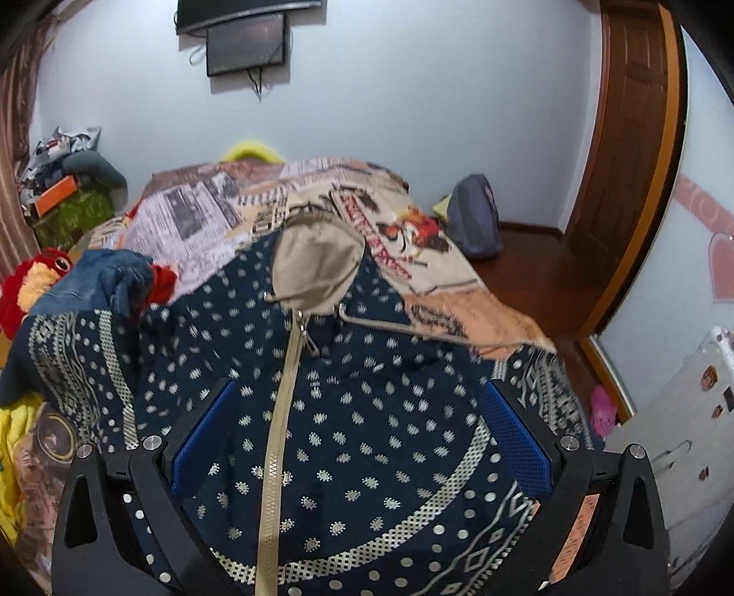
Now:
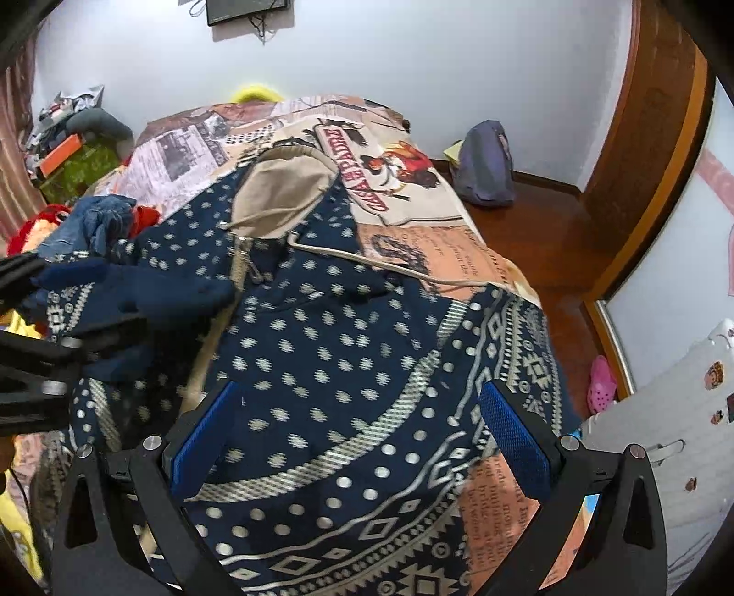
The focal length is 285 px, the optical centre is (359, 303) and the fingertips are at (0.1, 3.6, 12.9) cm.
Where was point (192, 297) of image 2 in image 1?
[250, 373]
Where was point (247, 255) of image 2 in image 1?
[304, 330]
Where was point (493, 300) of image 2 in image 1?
[529, 357]
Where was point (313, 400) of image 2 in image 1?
[393, 464]
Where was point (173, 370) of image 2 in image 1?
[244, 451]
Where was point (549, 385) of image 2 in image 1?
[578, 418]
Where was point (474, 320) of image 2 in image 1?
[518, 376]
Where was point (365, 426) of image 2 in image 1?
[445, 479]
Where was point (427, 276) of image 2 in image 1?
[468, 341]
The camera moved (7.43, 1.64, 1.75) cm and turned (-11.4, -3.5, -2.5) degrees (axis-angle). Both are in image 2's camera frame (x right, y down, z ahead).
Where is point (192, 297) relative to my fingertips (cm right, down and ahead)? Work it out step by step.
Match in image 1: (250, 373)
Lens distortion: too large to triangulate
Depth ~ 21.9 cm
Right of the camera ~ -14.6 cm
Down from the camera ~ -0.5 cm
From the fingertips = (right, down, depth) - fingertips = (-14.6, -0.5, 21.9) - (0.1, 3.6, 12.9) = (-14.7, -4.1, 9.0) cm
Between the fingers? no
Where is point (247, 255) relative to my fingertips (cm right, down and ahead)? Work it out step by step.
Match in image 1: (304, 330)
Lens distortion: too large to triangulate
Depth ~ 26.5 cm
Right of the camera ~ -11.1 cm
Down from the camera ~ -4.8 cm
From the fingertips = (right, down, depth) - fingertips = (-11.1, -4.8, 26.5) - (0.1, 3.6, 12.9) = (-11.2, -8.4, 13.6) cm
Between the fingers? no
